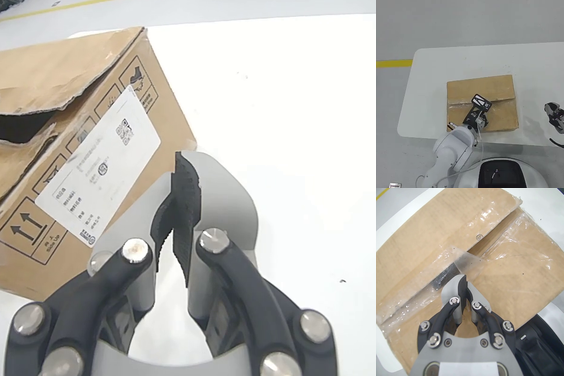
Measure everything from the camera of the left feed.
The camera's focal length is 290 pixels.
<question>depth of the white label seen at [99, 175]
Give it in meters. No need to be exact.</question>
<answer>0.25 m.</answer>
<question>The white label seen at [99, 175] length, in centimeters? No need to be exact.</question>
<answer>12 cm.</answer>
